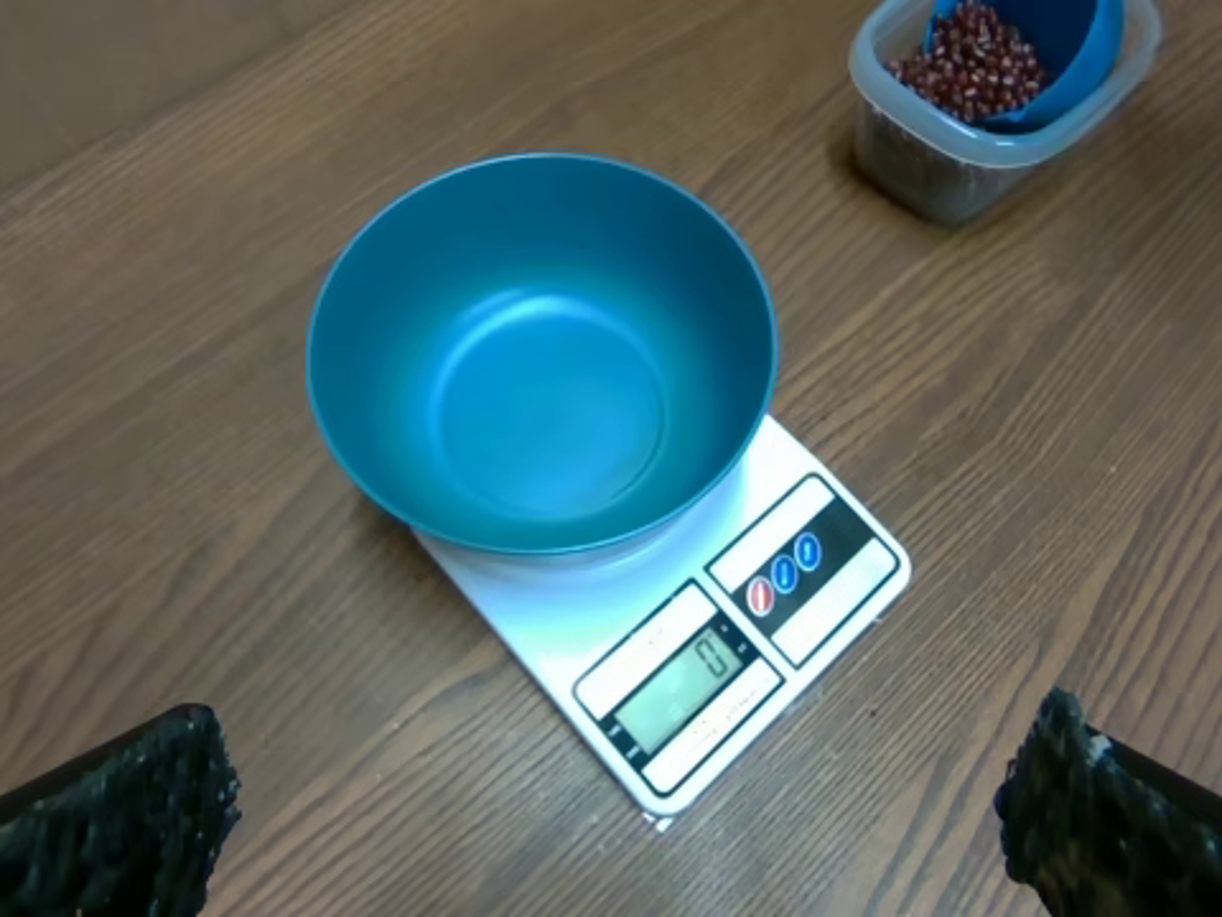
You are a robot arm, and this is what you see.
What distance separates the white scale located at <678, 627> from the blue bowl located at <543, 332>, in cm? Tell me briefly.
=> Looks like 14.2 centimetres.
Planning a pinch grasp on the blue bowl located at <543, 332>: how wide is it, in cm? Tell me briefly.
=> Approximately 16.6 centimetres.
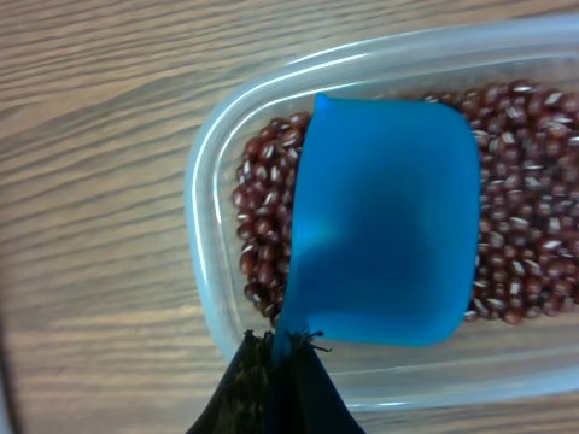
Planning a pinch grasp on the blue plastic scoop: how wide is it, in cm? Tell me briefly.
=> Approximately 6.0 centimetres.
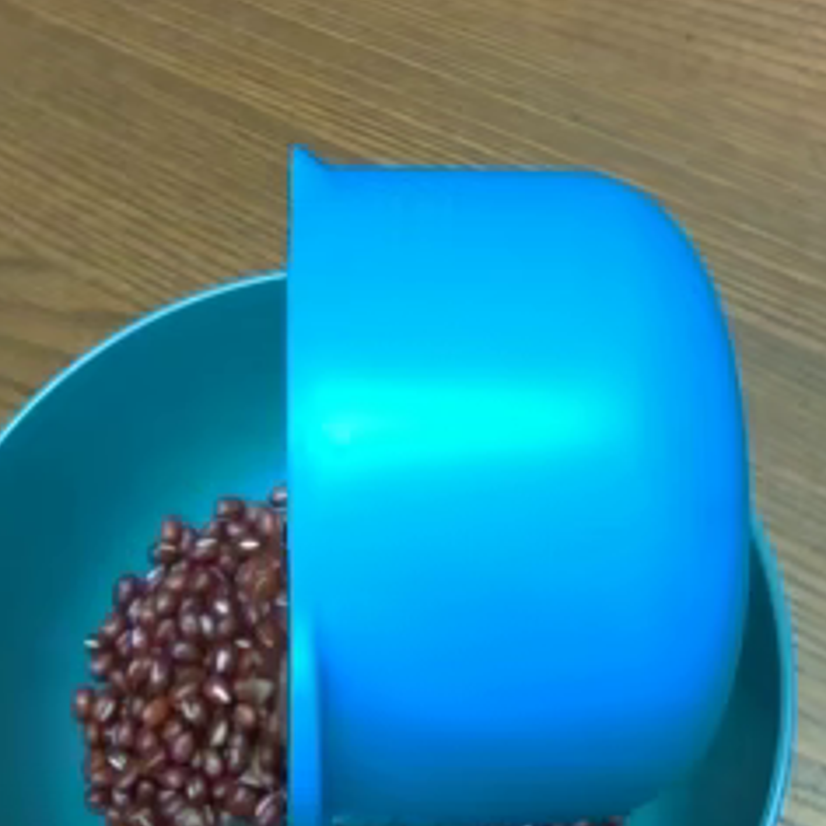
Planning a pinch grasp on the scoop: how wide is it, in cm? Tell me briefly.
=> Approximately 4.6 centimetres.
